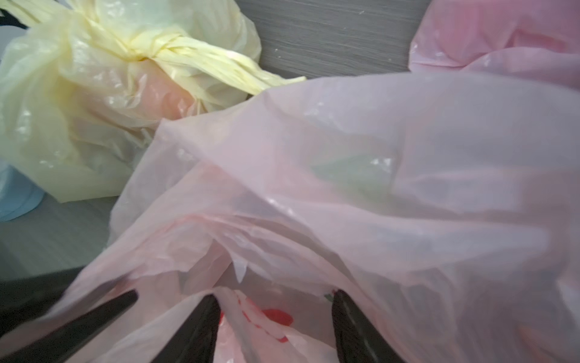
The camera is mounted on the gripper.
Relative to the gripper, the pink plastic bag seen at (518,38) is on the right.
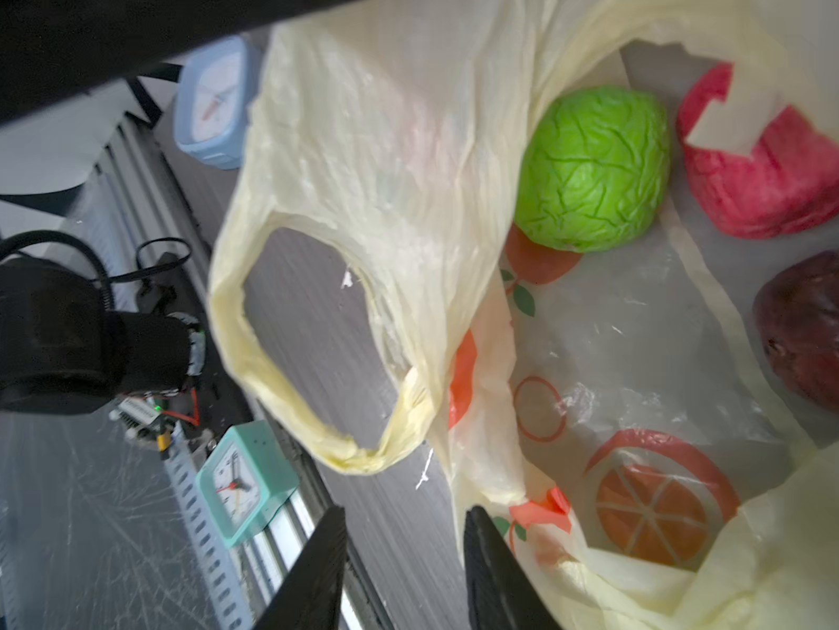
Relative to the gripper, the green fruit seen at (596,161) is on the right.
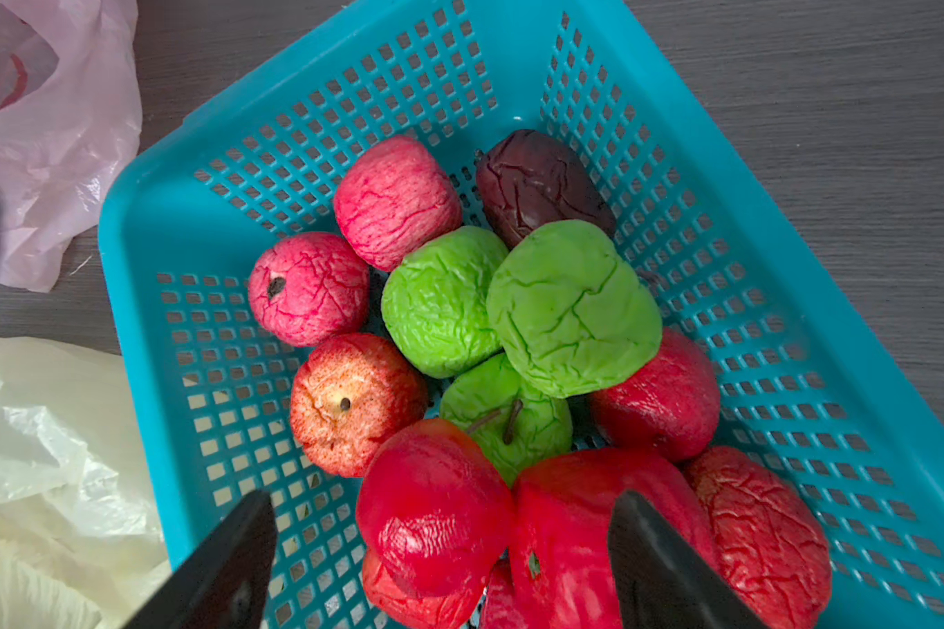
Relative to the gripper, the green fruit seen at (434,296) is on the left.
